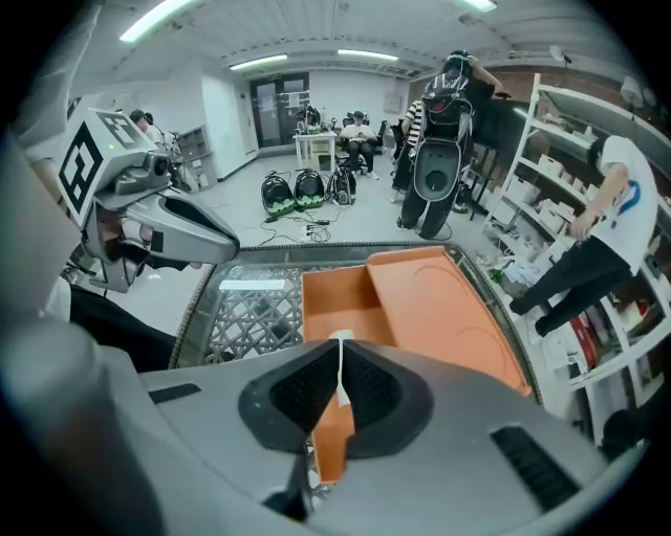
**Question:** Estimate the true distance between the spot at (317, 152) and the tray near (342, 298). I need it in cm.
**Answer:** 438 centimetres

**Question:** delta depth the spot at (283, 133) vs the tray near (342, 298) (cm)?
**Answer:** 374 centimetres

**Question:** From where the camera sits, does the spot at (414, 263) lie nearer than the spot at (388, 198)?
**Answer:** Yes

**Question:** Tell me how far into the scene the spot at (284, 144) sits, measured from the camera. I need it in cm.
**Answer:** 424 centimetres

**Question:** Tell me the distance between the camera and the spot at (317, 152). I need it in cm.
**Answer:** 354 centimetres

